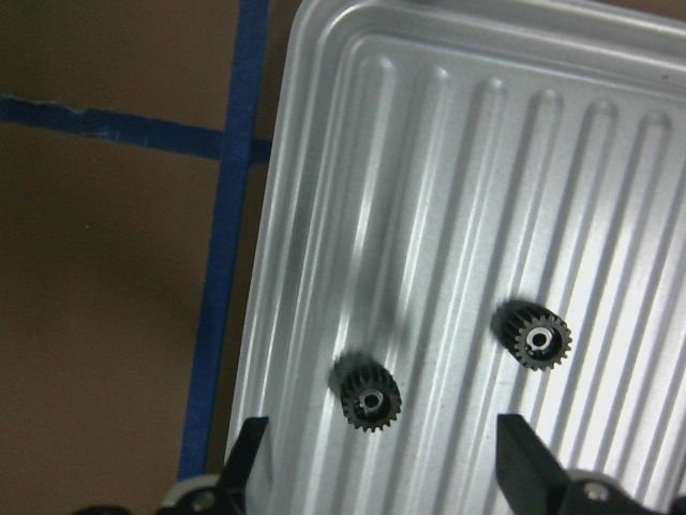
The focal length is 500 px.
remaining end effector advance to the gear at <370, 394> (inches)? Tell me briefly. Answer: The gear at <370, 394> is 0.8in ahead.
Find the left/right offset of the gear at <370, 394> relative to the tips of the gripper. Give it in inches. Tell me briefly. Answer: It's 0.1in left.
